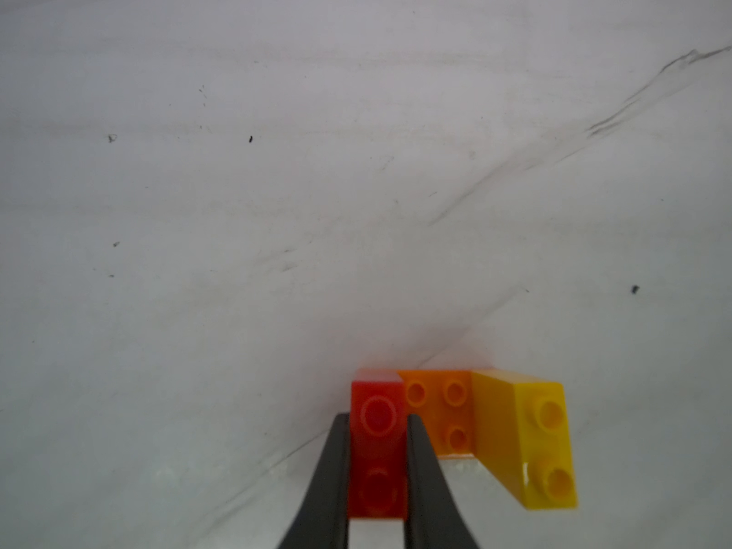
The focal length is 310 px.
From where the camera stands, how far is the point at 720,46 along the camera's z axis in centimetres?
17.9

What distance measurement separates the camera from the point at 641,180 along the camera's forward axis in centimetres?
16.0

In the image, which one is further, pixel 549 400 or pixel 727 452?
pixel 727 452

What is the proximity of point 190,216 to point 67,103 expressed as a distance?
0.289 feet

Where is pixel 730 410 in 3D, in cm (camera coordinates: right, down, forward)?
(17.0, 5.9, 13.9)

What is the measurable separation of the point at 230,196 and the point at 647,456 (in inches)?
8.72

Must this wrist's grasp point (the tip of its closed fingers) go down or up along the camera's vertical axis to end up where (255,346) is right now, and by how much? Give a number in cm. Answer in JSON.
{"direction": "up", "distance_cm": 1.8}

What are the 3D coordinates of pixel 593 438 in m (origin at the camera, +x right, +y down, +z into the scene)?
(0.101, 0.068, 0.135)

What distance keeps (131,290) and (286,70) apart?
0.129 metres

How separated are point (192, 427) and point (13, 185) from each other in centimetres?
13.7

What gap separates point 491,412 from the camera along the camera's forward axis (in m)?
0.105

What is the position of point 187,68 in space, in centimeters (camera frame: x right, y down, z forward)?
(-9.5, -10.3, 16.4)

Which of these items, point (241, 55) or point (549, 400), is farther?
point (241, 55)

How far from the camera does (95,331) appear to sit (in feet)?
0.454

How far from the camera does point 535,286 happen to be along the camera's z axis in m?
0.147

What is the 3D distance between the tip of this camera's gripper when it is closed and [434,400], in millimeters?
30

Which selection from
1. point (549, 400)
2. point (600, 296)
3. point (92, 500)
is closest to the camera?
point (549, 400)

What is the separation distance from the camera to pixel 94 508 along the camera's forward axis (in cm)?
12.6

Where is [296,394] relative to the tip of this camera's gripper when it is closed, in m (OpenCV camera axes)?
(-0.034, 0.001, 0.039)

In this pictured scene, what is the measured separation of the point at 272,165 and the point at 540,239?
140 mm

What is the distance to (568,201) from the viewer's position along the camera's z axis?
6.15 inches

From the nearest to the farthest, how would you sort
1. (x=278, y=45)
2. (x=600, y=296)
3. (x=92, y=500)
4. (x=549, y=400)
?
1. (x=549, y=400)
2. (x=92, y=500)
3. (x=600, y=296)
4. (x=278, y=45)

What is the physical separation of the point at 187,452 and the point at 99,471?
34 mm

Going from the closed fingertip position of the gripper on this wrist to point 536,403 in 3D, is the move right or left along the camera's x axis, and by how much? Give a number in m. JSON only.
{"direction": "right", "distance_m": 0.046}

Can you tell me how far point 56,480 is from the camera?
0.419 feet

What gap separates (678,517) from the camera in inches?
5.13
